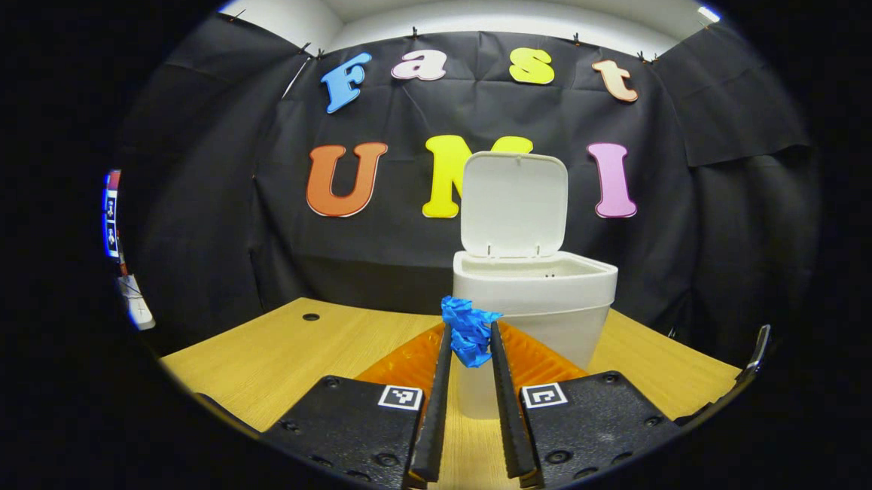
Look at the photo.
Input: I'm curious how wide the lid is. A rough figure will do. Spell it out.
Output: eighteen centimetres
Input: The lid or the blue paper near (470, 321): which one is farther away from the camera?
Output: the lid
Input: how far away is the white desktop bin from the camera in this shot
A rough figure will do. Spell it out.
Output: twenty centimetres
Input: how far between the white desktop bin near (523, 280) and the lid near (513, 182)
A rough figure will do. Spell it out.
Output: twenty-two centimetres
